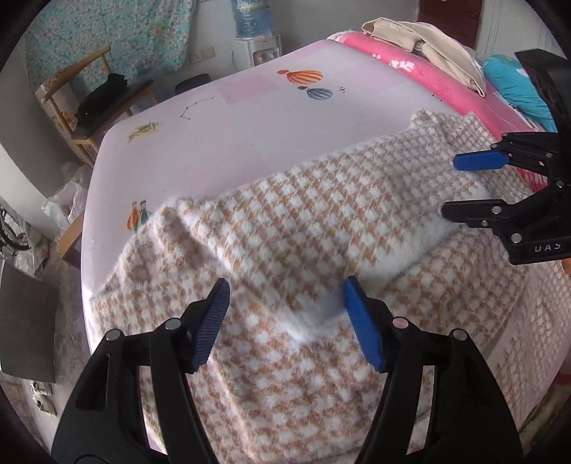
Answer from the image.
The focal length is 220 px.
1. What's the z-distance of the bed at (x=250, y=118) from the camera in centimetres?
27.1 centimetres
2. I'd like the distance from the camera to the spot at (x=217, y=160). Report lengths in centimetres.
23.2 centimetres
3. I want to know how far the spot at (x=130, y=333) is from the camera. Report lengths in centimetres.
11.5 centimetres
